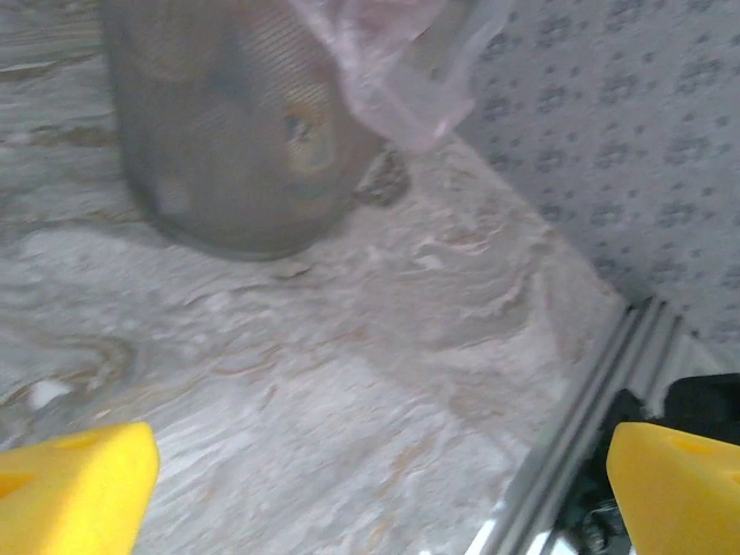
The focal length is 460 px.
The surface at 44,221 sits 14 in from the camera.
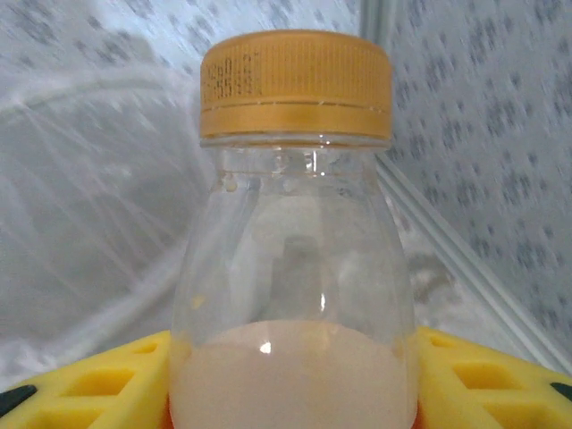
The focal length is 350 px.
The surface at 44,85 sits 12 in from the camera.
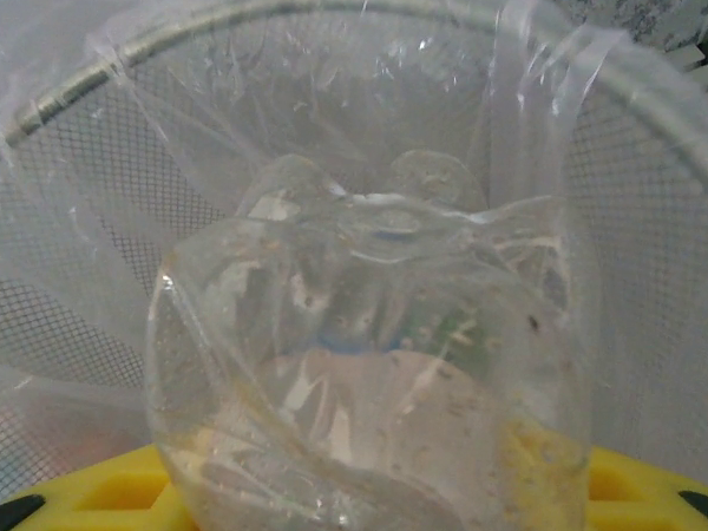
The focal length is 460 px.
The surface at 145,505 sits 3 in from the camera.
